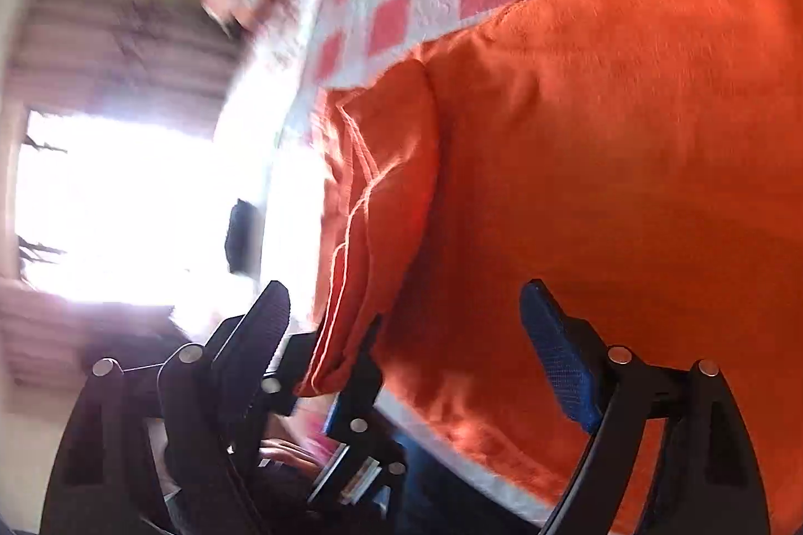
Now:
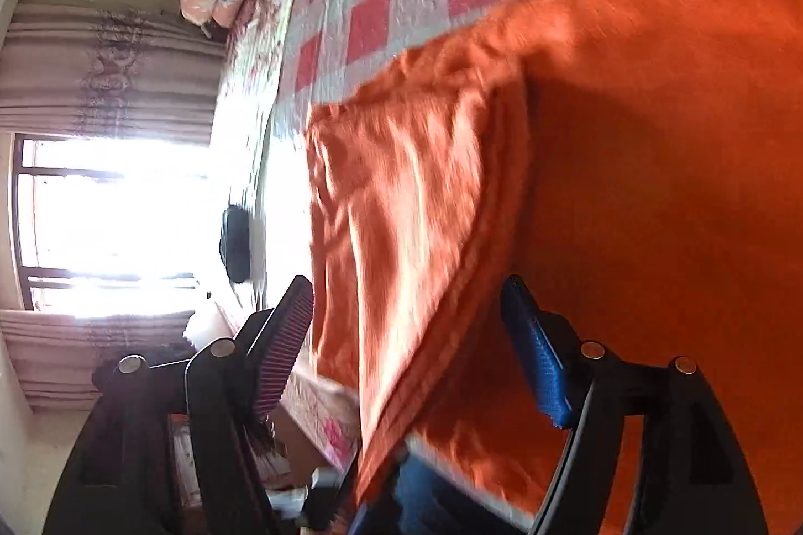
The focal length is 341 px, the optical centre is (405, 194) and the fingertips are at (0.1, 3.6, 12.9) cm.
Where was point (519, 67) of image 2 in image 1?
[511, 55]
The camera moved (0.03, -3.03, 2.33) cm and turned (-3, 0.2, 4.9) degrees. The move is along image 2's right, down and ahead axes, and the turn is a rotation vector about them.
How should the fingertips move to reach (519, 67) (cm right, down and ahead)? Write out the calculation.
Same point in image 1: (511, 55)
Lens distortion: too large to triangulate
Estimated depth ≈ 12.3 cm
Right of the camera ≈ 4.5 cm
Down from the camera ≈ -5.0 cm
Offset = (right, down, depth) − fingertips = (4.5, -5.0, 12.3) − (0.1, 3.6, 12.9) = (4.4, -8.6, -0.6) cm
Is that point where the fingertips would close? no
